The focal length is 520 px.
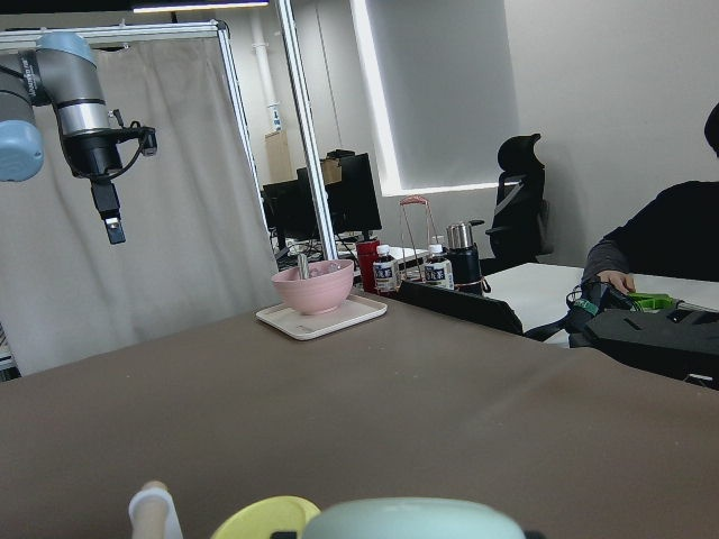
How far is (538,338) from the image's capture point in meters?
1.051

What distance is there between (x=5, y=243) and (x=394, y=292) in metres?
1.241

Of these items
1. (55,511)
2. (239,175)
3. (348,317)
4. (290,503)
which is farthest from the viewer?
(239,175)

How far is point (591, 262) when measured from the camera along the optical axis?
141.7 centimetres

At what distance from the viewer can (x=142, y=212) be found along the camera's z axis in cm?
177.6

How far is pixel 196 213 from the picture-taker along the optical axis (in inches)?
72.86

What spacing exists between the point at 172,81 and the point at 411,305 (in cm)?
123.3

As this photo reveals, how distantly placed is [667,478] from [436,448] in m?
0.219

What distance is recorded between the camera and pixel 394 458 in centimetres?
56.4

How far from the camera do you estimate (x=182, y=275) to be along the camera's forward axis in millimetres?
1844

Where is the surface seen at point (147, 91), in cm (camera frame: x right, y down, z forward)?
(-72.1, -59.7, 175.6)

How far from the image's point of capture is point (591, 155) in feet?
8.952

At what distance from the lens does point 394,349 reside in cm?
89.0

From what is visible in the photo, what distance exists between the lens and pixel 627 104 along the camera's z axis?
8.192ft

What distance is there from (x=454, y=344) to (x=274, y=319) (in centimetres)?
50.4

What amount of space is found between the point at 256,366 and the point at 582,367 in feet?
1.779

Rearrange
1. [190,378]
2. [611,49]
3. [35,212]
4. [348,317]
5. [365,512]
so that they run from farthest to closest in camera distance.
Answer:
[611,49]
[35,212]
[348,317]
[190,378]
[365,512]

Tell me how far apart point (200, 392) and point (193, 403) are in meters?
0.044

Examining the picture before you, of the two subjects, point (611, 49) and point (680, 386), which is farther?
point (611, 49)

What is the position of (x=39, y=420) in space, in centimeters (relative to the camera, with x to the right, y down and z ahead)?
(-53.8, 25.6, 86.8)

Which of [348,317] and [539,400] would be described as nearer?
[539,400]

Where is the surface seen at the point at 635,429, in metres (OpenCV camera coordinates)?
(0.283, 0.167, 0.534)

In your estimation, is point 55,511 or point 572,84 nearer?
point 55,511
